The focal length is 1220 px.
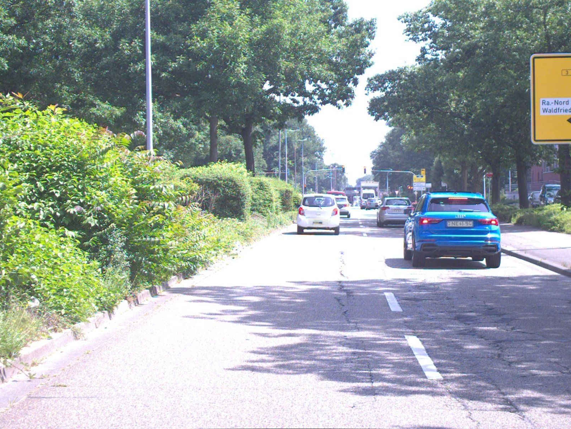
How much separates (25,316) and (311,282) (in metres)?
10.1

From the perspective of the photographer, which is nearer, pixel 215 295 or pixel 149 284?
pixel 149 284

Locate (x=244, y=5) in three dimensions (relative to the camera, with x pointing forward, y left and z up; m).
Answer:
(46.29, 1.53, 7.85)

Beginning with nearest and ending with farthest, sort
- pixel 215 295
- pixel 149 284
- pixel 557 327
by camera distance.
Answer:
pixel 557 327 < pixel 149 284 < pixel 215 295

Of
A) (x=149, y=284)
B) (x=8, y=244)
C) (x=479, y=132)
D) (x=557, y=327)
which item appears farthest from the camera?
(x=479, y=132)

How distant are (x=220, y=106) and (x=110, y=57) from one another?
548 cm

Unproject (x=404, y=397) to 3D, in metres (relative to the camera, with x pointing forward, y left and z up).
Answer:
(9.38, -0.91, -1.39)

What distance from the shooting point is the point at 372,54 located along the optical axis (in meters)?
61.5

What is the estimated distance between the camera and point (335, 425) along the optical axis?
26.8 feet

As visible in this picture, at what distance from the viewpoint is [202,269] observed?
72.3ft

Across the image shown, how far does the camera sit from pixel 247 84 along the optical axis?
4731cm

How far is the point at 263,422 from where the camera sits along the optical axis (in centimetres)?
825

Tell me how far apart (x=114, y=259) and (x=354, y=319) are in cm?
320

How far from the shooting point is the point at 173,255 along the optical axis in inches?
723

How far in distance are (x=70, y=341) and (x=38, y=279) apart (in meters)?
0.80

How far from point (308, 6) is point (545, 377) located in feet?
131

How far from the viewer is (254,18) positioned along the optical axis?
46538 mm

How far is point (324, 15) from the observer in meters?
57.7

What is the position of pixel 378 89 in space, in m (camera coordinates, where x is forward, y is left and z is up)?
(62.29, -4.73, 6.30)

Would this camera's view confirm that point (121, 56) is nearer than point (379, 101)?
Yes

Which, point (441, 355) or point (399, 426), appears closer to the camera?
point (399, 426)

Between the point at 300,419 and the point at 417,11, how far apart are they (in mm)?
55331

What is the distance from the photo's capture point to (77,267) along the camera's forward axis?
1343 centimetres
